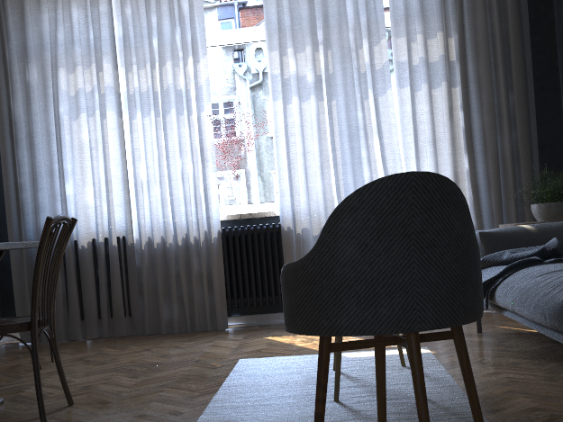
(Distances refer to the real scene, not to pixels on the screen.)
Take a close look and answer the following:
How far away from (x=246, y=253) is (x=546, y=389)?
3085mm

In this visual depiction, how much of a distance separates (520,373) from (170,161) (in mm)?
3184

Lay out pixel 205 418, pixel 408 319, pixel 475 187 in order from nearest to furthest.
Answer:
pixel 408 319 → pixel 205 418 → pixel 475 187

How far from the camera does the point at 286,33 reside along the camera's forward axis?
19.0 ft

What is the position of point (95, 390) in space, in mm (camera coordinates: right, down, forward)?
(-876, 847, 3691)

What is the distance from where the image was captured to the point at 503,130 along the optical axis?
5.65 m

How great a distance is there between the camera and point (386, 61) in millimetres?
5736

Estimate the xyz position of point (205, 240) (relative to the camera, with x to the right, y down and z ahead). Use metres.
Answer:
(-0.55, 0.22, 5.79)

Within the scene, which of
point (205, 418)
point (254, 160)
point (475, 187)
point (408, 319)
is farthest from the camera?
point (254, 160)

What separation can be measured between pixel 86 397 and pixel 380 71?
10.6ft

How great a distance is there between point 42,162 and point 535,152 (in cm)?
355

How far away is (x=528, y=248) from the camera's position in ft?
13.4

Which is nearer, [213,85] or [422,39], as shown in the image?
[422,39]

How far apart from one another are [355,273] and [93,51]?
4.19 m

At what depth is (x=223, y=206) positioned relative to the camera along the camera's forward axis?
234 inches

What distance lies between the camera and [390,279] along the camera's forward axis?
7.45 feet

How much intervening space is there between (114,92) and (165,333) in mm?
1808

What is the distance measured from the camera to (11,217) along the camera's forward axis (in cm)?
587

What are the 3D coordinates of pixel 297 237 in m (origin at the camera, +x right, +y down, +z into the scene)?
(0.11, 0.19, 5.69)

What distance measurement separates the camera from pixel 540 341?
4166 mm

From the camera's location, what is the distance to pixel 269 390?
3387 millimetres

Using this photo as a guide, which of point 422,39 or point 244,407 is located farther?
point 422,39

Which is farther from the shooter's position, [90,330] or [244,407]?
[90,330]
